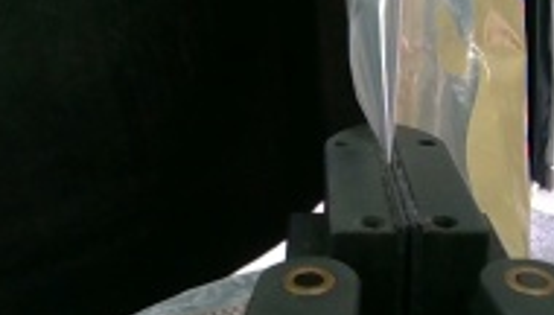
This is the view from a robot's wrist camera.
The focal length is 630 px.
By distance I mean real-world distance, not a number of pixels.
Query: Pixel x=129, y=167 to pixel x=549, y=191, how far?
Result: 1293 mm
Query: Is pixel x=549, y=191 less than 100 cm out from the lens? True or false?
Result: False
